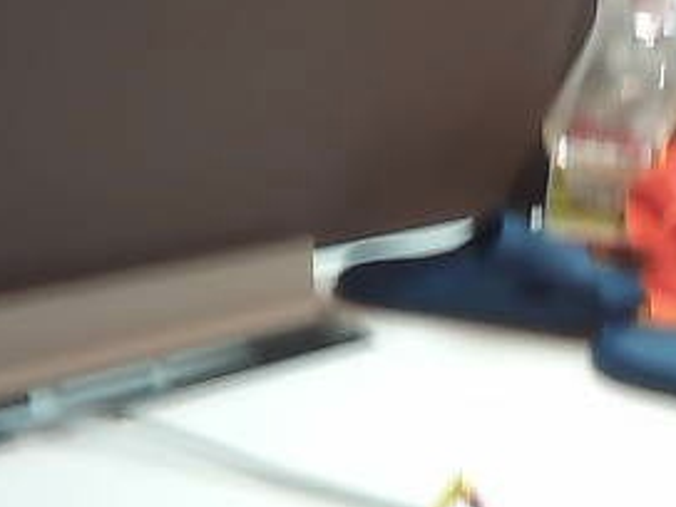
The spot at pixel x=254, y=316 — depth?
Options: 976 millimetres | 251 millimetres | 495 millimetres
976 millimetres
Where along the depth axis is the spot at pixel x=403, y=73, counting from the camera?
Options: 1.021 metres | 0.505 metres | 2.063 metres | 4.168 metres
1.021 metres
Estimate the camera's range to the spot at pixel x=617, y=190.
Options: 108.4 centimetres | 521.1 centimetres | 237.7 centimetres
108.4 centimetres
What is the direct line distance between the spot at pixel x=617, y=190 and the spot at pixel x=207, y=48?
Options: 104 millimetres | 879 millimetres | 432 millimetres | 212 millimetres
432 millimetres
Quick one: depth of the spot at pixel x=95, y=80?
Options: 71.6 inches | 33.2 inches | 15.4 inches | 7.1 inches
33.2 inches
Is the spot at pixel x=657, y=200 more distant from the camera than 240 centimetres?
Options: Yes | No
No
